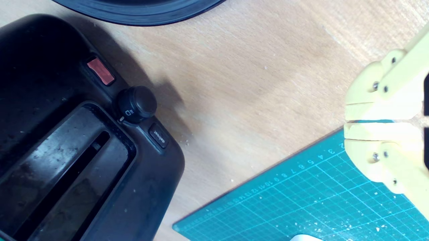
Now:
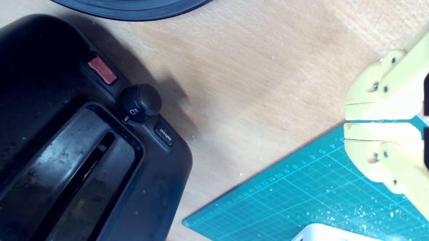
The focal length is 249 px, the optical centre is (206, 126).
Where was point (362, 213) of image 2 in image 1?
[349, 226]
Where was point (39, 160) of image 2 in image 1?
[34, 154]
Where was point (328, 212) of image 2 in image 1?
[316, 223]
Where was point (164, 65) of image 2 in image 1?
[162, 69]
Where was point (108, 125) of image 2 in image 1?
[103, 124]
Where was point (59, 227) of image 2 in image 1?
[48, 219]
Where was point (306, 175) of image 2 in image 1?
[295, 184]
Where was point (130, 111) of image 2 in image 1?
[126, 112]
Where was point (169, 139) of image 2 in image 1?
[163, 141]
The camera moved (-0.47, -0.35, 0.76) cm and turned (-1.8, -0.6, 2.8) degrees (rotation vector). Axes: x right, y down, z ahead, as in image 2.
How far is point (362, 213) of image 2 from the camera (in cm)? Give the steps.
Same point in image 1: (349, 226)
Lens distortion: small
Corrected for the turn = (349, 226) rotated by (1.8, 0.6, -2.8) degrees = (355, 211)
Shift in x = 355 - 362 = -7 px, too small to triangulate
Depth ≈ 34.5 cm
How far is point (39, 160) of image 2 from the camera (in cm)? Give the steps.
Same point in image 1: (34, 154)
Lens distortion: small
Corrected for the turn = (34, 154) rotated by (1.8, 0.6, -2.8) degrees = (40, 154)
Shift in y = 154 - 160 = -6 px, too small to triangulate
Depth ≈ 17.0 cm
